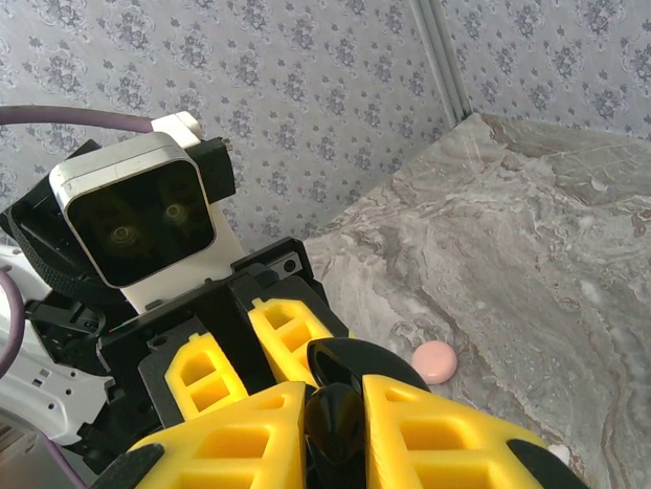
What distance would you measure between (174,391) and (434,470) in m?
0.096

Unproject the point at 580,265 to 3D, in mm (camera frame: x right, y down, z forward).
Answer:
(291, 24, 460)

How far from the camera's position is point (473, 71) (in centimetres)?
78.5

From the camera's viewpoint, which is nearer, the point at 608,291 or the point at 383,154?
the point at 608,291

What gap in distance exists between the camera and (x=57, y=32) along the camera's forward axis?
0.555 m

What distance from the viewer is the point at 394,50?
777mm

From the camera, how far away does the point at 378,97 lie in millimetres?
799

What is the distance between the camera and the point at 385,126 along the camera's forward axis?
32.69 inches

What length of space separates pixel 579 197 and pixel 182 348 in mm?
559

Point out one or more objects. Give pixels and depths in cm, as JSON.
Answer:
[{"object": "pink disc", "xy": [433, 362], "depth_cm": 43.7}]

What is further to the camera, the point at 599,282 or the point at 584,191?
the point at 584,191

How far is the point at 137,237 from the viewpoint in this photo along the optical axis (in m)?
0.137

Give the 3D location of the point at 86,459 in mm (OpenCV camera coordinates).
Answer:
(-251, 225, 428)

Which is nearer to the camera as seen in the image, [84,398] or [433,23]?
[84,398]

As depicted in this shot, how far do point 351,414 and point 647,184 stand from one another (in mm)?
579

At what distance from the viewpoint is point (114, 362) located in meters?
0.154

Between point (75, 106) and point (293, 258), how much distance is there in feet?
1.877

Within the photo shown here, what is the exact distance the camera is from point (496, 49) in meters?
0.703
